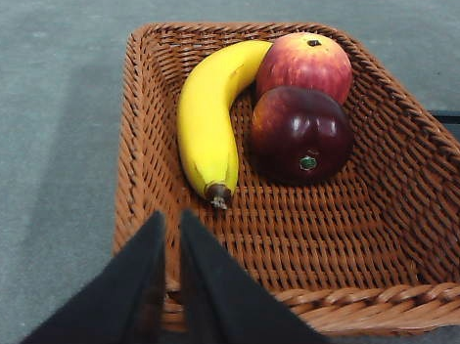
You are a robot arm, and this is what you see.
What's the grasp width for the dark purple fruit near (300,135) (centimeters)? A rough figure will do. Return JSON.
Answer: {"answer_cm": 6}
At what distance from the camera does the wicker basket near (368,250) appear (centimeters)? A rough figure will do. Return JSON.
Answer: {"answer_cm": 25}
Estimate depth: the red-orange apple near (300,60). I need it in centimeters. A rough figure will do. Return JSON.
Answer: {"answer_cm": 32}
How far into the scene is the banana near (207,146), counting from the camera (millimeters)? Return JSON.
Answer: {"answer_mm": 272}
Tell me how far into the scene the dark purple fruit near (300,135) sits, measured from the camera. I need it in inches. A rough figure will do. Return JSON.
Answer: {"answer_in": 11}
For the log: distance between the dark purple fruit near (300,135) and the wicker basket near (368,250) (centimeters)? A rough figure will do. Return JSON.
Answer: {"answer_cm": 7}
